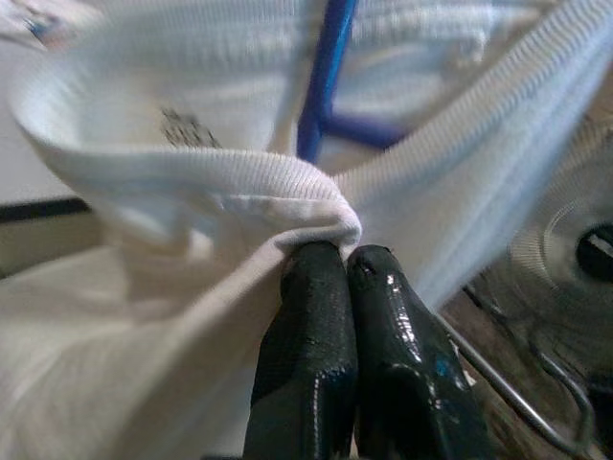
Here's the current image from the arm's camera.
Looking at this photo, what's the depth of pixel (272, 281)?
8.9cm
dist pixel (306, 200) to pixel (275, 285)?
2.1cm
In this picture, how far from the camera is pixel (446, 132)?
9.1cm
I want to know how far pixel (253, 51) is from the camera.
10.3cm
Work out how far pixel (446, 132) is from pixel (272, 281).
5.3cm
